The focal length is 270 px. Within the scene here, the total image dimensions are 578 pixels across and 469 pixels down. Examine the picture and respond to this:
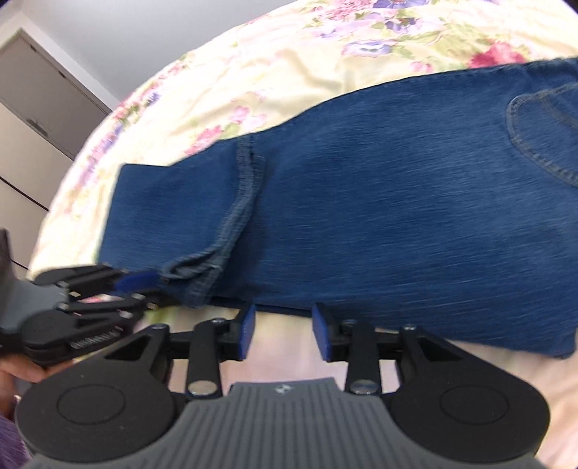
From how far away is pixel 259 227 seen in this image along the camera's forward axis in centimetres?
22.8

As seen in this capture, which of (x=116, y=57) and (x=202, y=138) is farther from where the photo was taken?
(x=116, y=57)

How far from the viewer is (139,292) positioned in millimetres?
202

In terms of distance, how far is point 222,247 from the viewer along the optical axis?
0.733 ft

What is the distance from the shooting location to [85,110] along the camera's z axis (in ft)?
6.544

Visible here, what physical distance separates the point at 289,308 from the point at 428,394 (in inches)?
5.55

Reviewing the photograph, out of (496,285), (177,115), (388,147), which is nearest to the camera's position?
(496,285)

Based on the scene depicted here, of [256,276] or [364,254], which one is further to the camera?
[256,276]

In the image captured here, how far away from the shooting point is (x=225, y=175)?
0.273 m

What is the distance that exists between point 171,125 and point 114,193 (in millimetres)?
178

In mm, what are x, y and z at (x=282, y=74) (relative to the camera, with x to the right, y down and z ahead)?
(-8, -227, 343)

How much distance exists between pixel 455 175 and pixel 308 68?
24.9 cm

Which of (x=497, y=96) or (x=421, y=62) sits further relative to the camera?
(x=421, y=62)

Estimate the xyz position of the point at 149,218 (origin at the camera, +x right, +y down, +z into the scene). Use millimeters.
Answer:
(-160, -19, 289)

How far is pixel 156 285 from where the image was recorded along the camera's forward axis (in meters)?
0.211

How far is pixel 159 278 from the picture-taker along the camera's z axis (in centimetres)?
21.1

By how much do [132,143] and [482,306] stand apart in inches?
25.15

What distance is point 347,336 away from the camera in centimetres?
9.2

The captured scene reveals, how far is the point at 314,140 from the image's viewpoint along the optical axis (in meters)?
0.246

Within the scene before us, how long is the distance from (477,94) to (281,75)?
0.852 ft

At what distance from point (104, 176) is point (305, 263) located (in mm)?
525

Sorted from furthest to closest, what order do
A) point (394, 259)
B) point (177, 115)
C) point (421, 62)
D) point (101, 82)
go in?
1. point (101, 82)
2. point (177, 115)
3. point (421, 62)
4. point (394, 259)

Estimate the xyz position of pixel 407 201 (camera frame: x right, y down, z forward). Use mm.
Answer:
(82, -23, 177)
